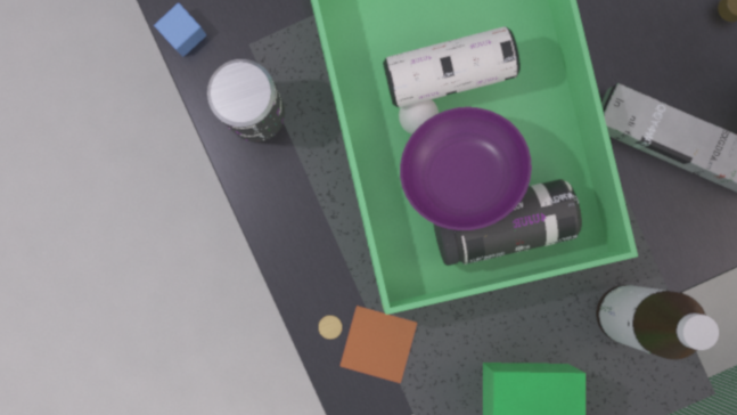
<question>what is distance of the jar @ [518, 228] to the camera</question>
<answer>828mm</answer>
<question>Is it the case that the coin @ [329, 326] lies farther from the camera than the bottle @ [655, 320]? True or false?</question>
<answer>True</answer>
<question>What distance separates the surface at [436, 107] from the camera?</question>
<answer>868mm</answer>
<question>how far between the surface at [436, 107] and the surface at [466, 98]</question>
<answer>48mm</answer>
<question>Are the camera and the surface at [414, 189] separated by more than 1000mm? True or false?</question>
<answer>False</answer>
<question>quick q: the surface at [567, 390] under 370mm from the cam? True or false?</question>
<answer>False</answer>
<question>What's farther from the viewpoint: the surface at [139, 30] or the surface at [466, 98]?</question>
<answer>The surface at [139, 30]</answer>
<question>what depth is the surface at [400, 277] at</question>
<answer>887mm</answer>
